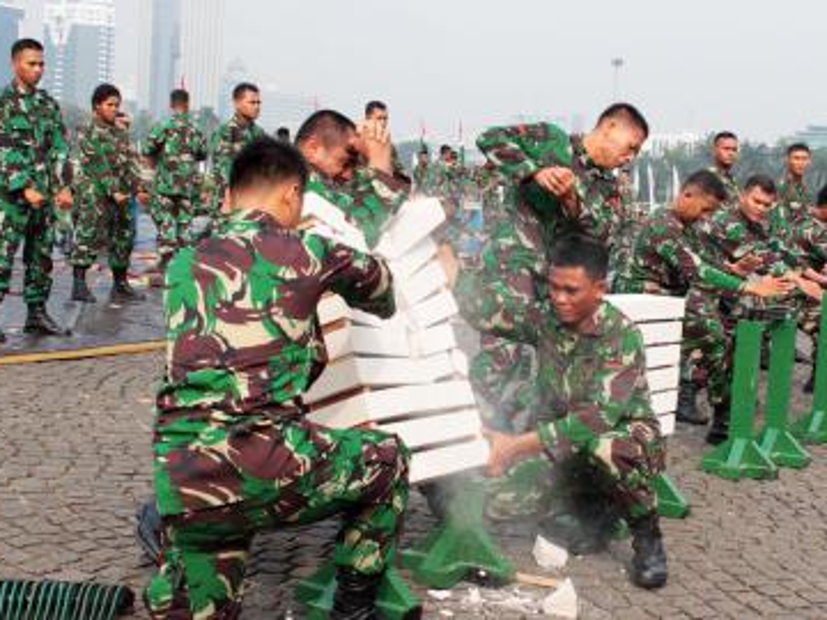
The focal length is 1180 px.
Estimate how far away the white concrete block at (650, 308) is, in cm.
553.3
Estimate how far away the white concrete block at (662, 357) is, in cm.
569.7
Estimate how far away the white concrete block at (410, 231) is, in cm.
397.5
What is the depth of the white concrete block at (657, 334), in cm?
566.8
